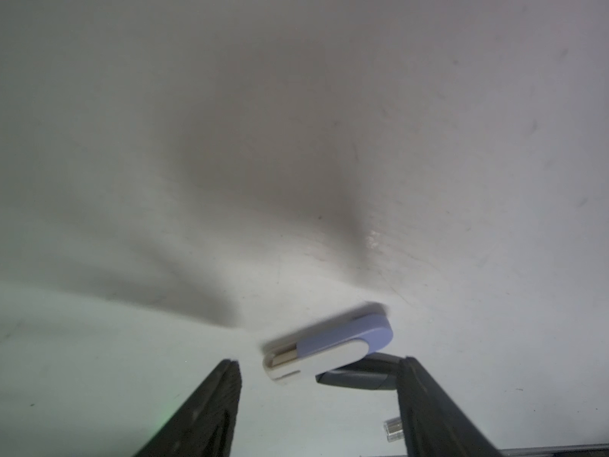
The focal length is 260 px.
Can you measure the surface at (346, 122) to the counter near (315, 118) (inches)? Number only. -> 0.3
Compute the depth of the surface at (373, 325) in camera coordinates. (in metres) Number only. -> 0.110
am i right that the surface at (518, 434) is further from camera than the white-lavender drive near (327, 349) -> yes
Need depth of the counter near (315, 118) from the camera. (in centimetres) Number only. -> 6.5
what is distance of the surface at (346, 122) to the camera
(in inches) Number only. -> 2.6
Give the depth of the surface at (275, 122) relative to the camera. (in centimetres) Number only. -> 6.5
